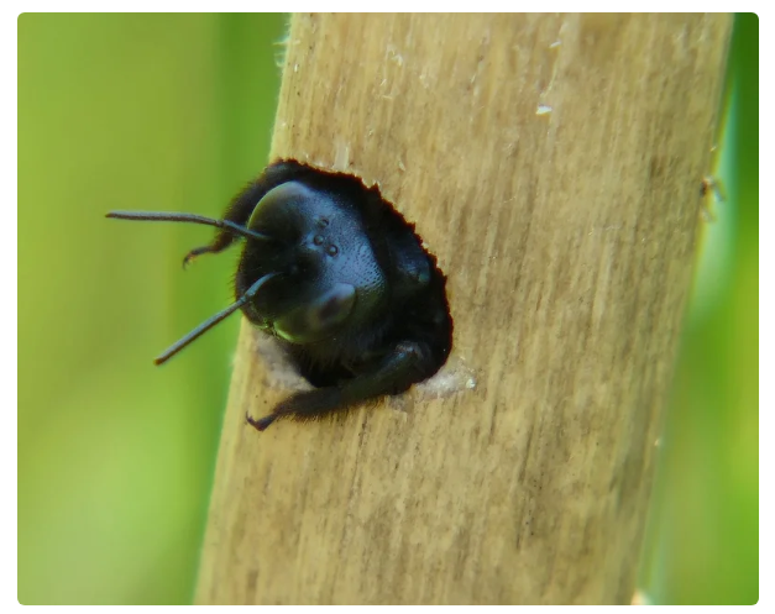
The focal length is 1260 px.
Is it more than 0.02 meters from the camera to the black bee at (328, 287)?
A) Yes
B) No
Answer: A) Yes
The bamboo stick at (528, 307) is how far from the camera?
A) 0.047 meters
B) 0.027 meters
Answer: A) 0.047 meters
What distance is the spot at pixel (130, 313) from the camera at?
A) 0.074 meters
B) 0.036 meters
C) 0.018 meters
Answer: A) 0.074 meters
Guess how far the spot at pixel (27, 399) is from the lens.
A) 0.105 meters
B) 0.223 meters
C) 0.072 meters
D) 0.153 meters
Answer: C) 0.072 meters
